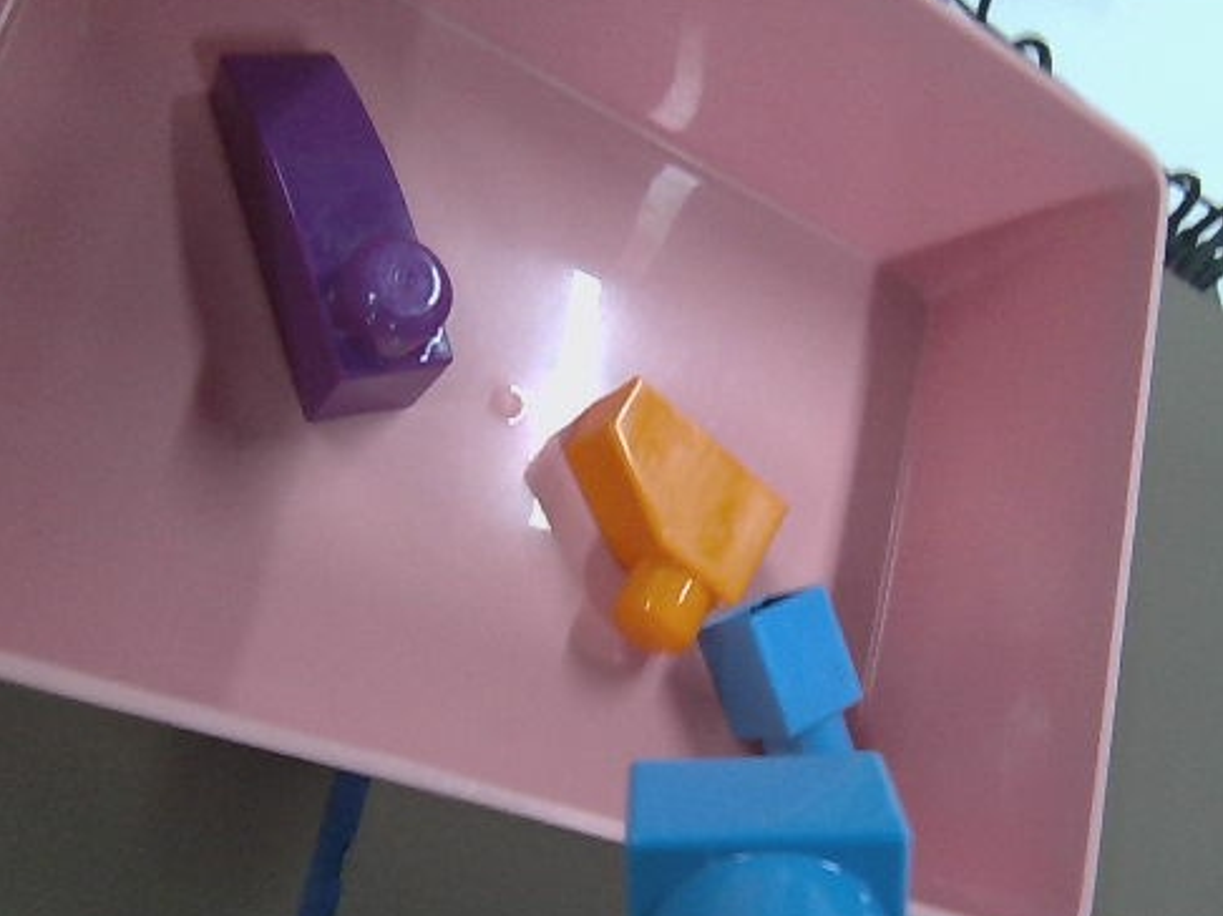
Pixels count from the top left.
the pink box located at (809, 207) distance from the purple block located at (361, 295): 7 inches.
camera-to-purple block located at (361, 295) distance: 11 inches.
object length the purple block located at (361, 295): 4 inches.
